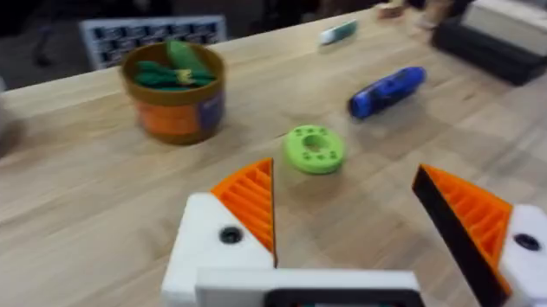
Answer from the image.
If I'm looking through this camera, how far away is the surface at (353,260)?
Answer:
35.8 cm
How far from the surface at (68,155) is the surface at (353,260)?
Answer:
39.6 cm
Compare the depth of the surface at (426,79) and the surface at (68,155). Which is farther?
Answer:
The surface at (426,79)
